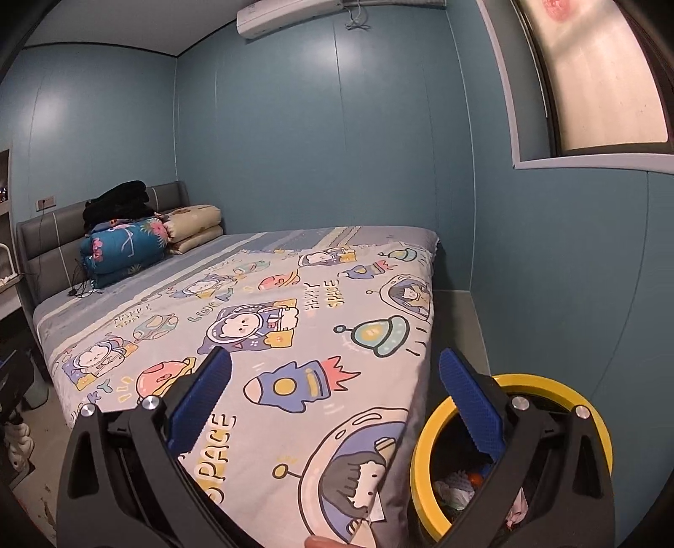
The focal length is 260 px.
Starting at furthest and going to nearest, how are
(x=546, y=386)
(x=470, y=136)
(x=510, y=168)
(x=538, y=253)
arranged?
(x=470, y=136), (x=510, y=168), (x=538, y=253), (x=546, y=386)

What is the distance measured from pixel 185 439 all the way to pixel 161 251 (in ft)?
6.200

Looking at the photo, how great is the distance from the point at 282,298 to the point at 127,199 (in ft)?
4.828

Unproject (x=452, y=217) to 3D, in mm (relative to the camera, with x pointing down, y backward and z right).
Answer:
(-376, -1581, 771)

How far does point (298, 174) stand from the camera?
182.9cm

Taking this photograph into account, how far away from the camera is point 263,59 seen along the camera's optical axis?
153.9 centimetres

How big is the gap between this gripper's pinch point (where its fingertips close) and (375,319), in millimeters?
509

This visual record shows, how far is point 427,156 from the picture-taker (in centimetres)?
149.1

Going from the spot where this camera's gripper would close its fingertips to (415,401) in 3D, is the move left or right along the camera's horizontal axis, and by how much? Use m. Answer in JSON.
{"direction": "right", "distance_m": 0.133}

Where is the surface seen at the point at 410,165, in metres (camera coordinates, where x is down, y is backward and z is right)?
(-0.717, -1.551, 0.486)

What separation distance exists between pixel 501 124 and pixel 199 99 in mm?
2545

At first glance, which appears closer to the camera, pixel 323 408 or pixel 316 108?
pixel 323 408

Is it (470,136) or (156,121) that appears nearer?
(470,136)

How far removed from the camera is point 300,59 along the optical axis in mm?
1470

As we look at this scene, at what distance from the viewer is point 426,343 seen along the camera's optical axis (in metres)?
0.540

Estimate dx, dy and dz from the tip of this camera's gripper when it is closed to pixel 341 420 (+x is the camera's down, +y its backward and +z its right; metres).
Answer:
(0.185, -0.219, 0.005)

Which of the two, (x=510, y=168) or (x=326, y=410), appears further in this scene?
(x=510, y=168)

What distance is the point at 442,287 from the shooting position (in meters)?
1.771

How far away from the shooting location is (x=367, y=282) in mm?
838

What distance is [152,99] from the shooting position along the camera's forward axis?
1670 mm

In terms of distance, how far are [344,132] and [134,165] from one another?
6.403ft

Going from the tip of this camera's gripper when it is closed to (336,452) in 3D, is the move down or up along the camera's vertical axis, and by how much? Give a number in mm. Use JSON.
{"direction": "down", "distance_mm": 204}

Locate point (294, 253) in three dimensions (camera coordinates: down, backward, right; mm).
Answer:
(-107, -1304, -217)

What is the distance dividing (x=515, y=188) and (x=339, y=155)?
1.252 meters

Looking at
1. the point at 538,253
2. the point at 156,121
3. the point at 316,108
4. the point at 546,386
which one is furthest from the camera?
the point at 156,121

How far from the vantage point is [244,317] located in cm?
70.6

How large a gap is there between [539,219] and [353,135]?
4.574ft
